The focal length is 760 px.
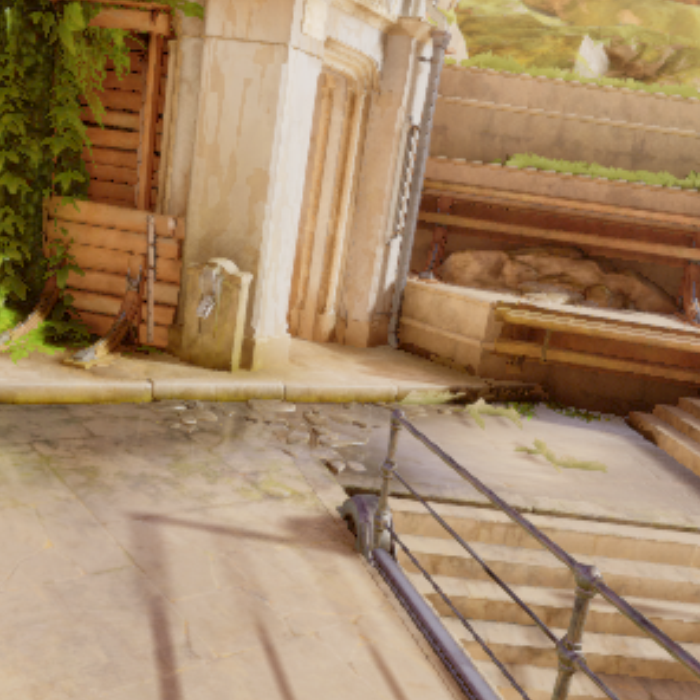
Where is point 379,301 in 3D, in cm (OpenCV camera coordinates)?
(42, -70, 1131)

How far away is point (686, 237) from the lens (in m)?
12.3

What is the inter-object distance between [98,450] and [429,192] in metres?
8.24

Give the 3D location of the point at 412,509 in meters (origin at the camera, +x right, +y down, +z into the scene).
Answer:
(0.50, 1.32, 6.21)

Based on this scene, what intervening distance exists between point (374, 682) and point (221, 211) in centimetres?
607

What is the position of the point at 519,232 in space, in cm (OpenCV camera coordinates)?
(269, -186, 1232)

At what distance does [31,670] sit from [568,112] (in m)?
12.4

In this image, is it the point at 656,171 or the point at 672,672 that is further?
the point at 656,171

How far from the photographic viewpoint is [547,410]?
1002 cm

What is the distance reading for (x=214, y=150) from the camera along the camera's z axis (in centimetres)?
854

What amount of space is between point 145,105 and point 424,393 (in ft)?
15.4

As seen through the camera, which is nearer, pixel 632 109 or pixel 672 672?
pixel 672 672

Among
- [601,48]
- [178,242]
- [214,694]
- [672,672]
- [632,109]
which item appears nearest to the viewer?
[214,694]

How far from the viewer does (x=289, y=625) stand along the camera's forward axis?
4134 mm

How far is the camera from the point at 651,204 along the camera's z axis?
40.5 feet

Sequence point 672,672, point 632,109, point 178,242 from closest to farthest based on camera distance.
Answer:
1. point 672,672
2. point 178,242
3. point 632,109

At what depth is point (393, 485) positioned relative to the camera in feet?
21.3

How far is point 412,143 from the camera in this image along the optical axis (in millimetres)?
11062

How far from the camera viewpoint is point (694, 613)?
602cm

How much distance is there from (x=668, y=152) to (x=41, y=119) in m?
10.1

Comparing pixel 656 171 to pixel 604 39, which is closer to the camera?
pixel 656 171

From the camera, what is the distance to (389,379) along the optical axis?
9477 millimetres

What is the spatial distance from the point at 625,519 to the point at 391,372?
396cm
